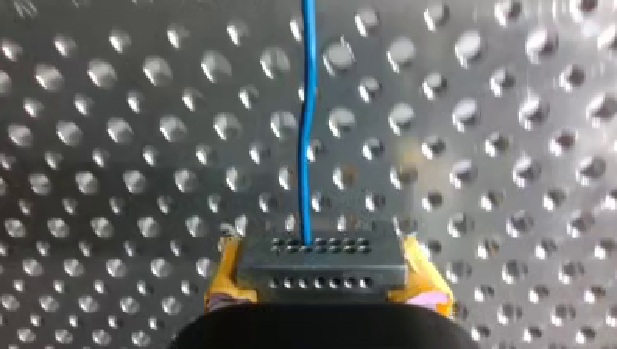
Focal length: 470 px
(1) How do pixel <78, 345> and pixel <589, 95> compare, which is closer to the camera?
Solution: Between pixel <78, 345> and pixel <589, 95>, the one that comes first in depth is pixel <589, 95>.
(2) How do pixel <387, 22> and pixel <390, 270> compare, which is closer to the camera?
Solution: Between pixel <387, 22> and pixel <390, 270>, the one that comes first in depth is pixel <390, 270>.
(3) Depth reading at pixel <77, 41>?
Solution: Along the camera's viewing axis, pixel <77, 41> is 15.7 centimeters out.
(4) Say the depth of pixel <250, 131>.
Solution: In this image, the depth of pixel <250, 131> is roughly 16.3 centimeters.
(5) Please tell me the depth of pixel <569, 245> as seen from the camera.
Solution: In this image, the depth of pixel <569, 245> is roughly 16.7 centimeters.
